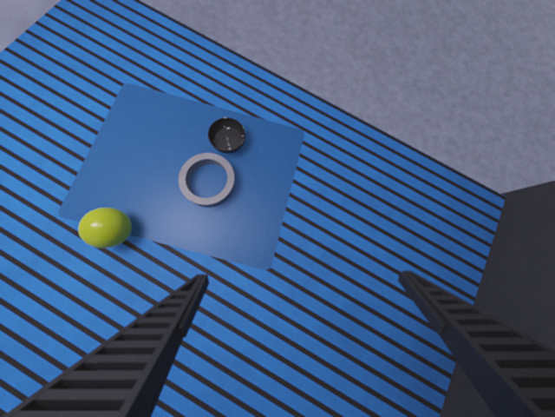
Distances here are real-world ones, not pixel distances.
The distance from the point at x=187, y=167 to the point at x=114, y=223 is 145 millimeters.
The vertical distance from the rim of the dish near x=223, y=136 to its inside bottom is 23 millimeters.
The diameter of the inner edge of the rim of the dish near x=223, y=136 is 69 millimeters.
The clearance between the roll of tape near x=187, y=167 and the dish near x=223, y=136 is 11 millimeters.
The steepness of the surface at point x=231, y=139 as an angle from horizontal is 0 deg.
